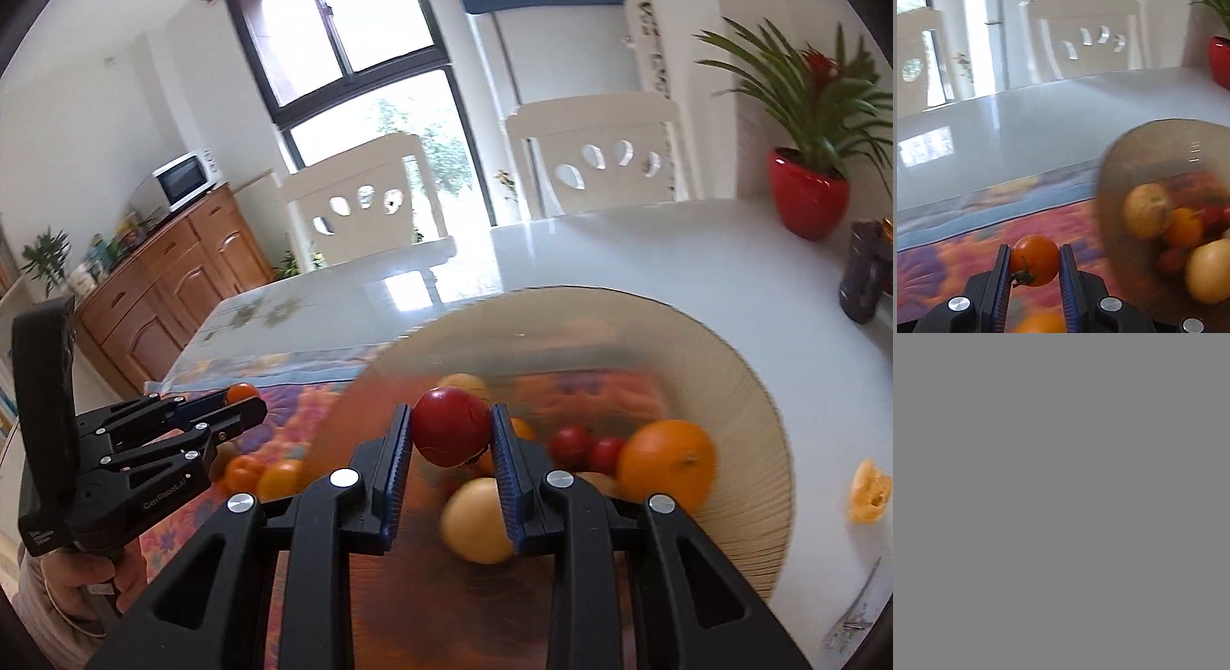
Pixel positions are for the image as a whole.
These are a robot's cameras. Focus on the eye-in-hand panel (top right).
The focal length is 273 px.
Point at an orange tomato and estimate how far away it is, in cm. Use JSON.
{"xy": [1035, 265], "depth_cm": 10.8}
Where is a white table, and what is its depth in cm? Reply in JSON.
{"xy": [990, 125], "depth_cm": 40.3}
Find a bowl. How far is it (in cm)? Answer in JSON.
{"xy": [1165, 146], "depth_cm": 26.9}
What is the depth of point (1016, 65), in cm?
102.7
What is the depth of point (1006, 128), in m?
0.398
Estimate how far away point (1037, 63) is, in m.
0.563
